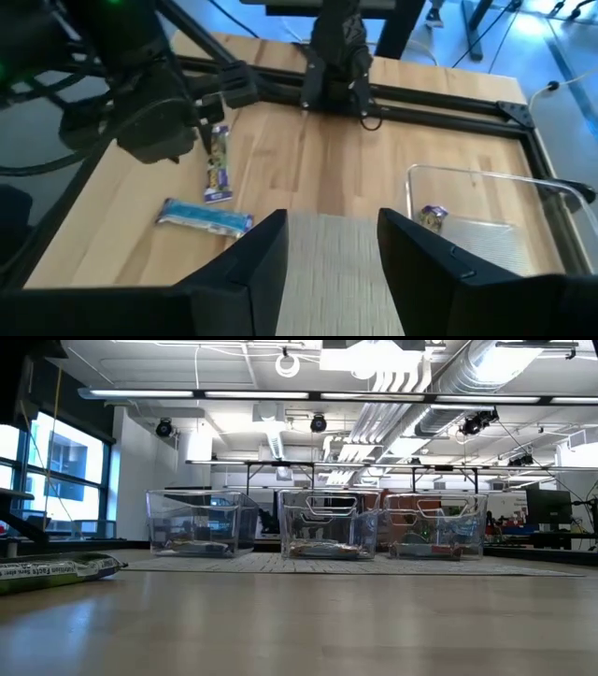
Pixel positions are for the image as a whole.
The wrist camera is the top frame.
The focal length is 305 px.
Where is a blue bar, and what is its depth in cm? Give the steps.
Position in the image: (203, 216)
Edge pixels: (203, 228), (207, 207)
Span in pixels = sqrt((207 - 203)^2 + (228 - 207)^2) = 21 px
True span: about 3.1 cm
Depth = focal length * true span / span in pixels = 305 * 3.1 / 21 = 45.0 cm
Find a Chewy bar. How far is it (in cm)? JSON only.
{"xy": [218, 164], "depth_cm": 47.5}
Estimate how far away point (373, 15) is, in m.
0.717
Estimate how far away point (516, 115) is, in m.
0.577
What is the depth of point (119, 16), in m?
0.213
